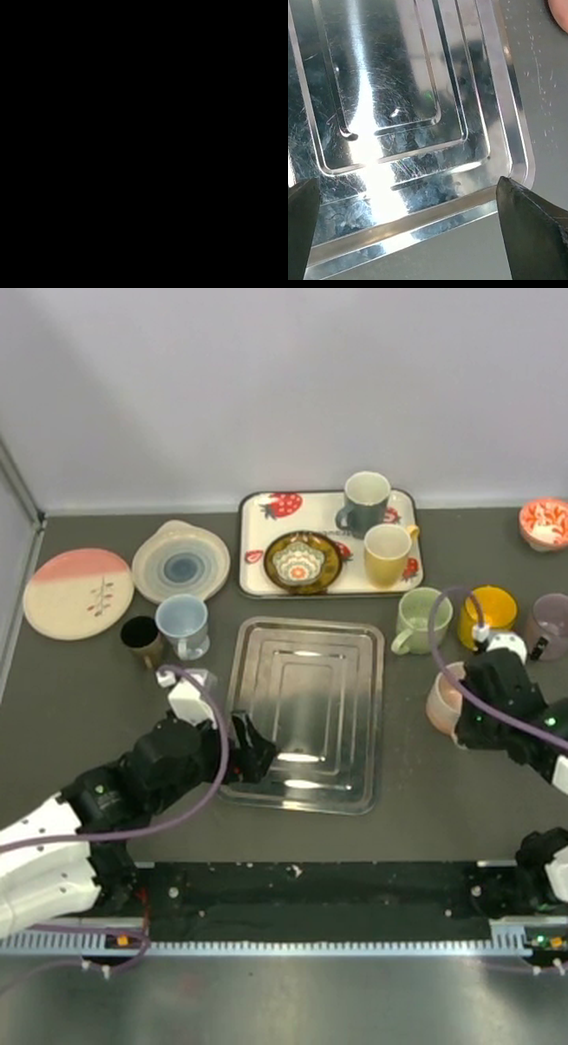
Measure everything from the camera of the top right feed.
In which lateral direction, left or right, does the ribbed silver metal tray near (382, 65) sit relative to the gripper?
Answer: left
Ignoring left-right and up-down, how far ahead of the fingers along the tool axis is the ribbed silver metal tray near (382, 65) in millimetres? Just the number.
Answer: 138
